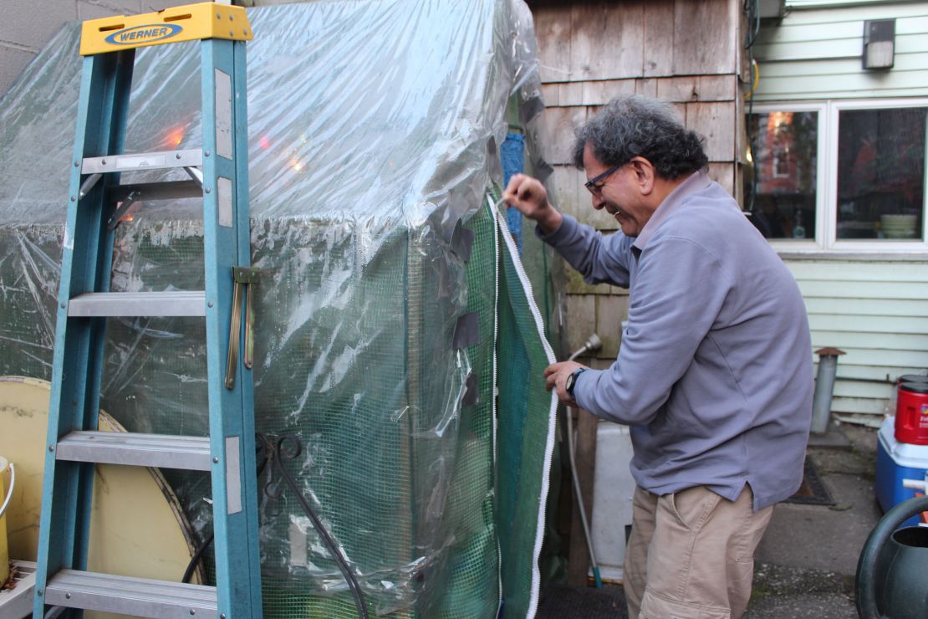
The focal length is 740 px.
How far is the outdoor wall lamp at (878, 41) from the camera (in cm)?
510.2
